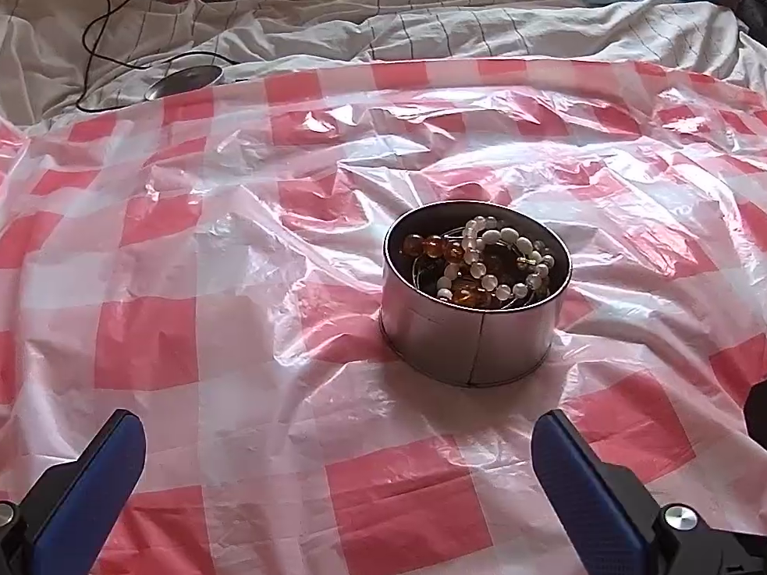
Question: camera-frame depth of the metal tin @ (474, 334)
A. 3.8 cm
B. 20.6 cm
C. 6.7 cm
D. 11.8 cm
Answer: B

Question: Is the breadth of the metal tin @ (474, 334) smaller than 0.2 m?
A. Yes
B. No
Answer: A

